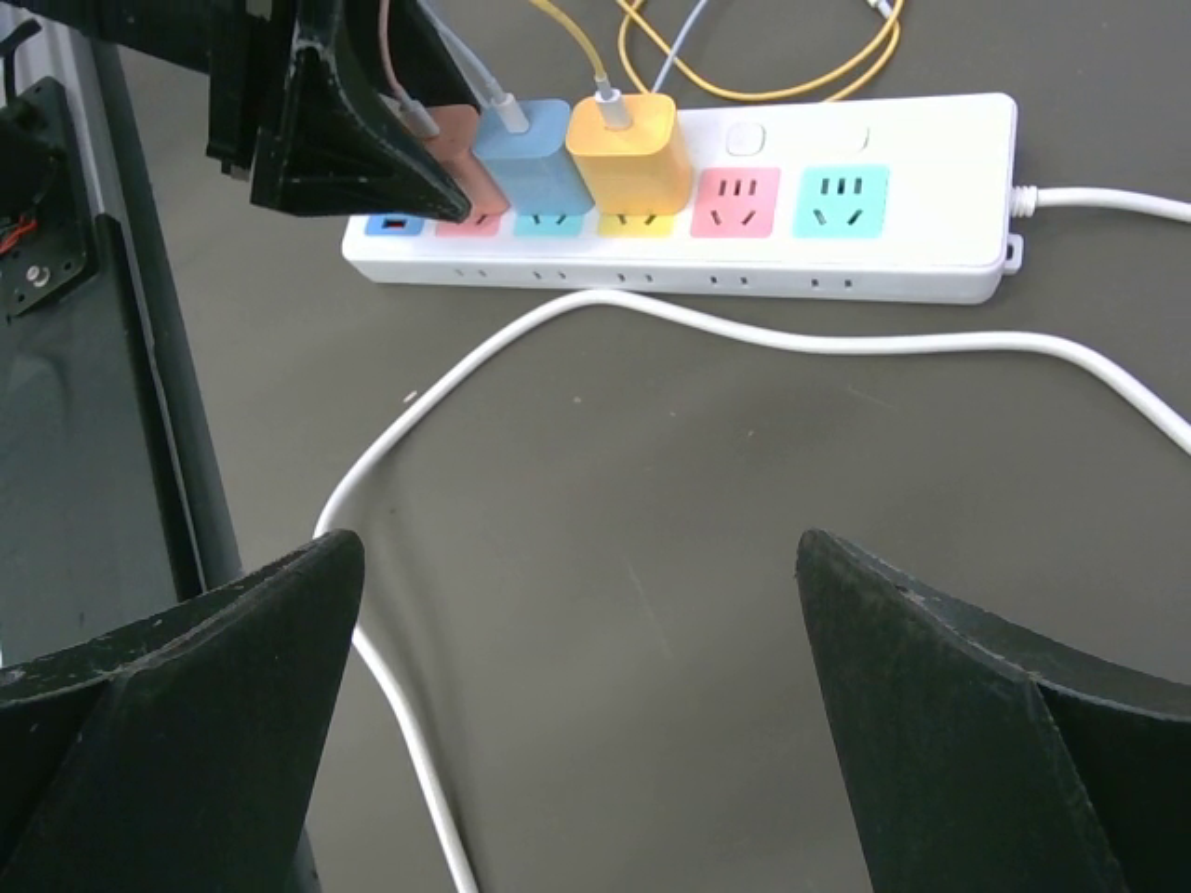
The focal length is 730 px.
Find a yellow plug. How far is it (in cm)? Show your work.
Pixel: (635, 168)
Edge pixels: (625, 96), (634, 215)
Size in the image = sqrt((634 - 625)^2 + (215 - 96)^2) = 119 px
Physical size ≈ 4.8 cm
Distance = focal length * physical size / size in the image = 730 * 4.8 / 119 = 29.4 cm
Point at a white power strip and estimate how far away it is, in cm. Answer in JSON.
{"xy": [875, 199], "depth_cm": 28.2}
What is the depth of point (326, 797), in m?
0.319
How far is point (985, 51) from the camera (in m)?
0.317
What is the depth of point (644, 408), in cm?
32.2
